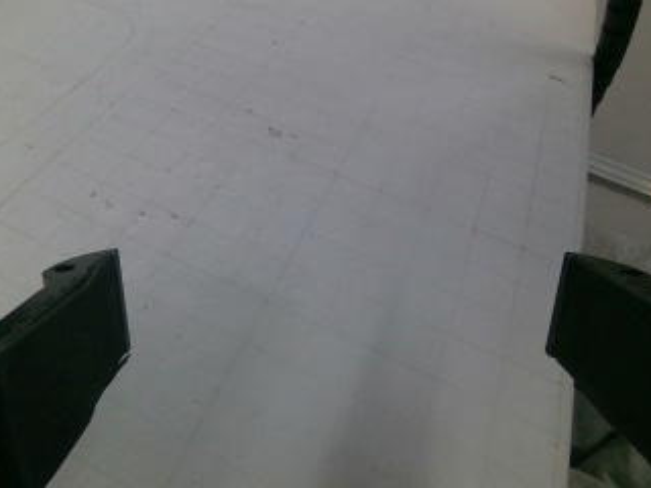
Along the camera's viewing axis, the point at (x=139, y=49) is 0.258 meters out.
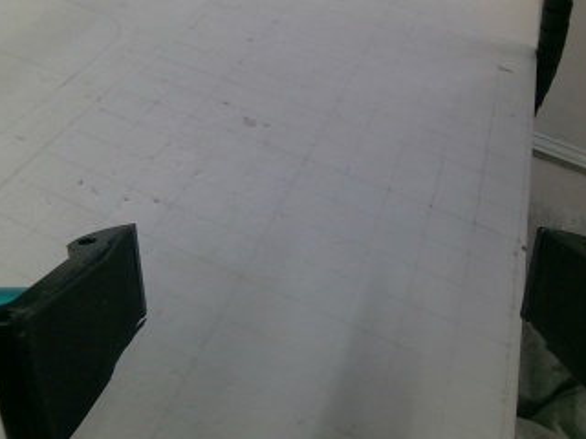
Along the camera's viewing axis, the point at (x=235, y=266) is 0.179 meters out.
